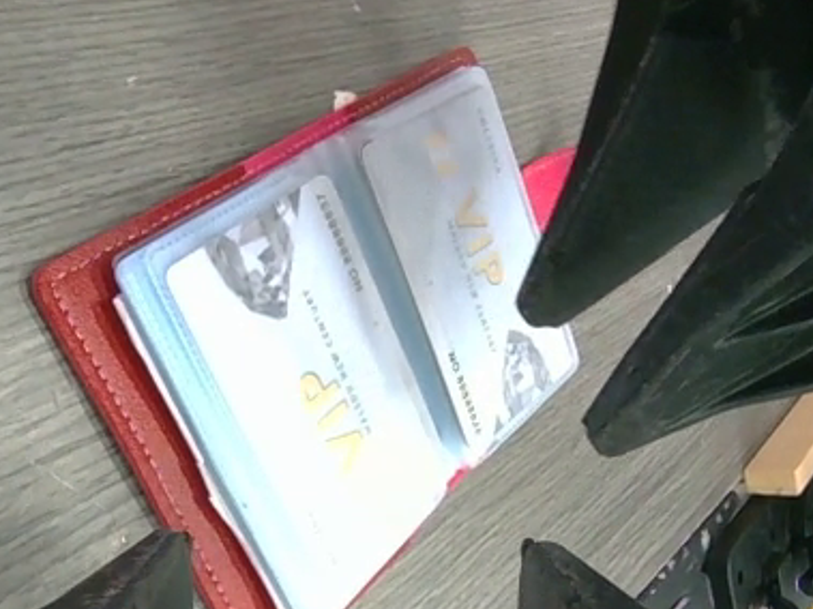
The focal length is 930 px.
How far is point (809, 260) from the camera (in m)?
0.167
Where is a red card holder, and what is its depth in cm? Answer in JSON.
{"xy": [76, 279], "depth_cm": 17.6}
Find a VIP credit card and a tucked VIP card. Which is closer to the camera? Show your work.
VIP credit card: pixel (440, 170), depth ≈ 24.2 cm
Tucked VIP card: pixel (271, 290), depth ≈ 20.4 cm
Compare the depths: 20.4 < 24.2
Closer to the camera: tucked VIP card
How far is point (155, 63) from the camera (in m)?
0.195
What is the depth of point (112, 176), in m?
0.187
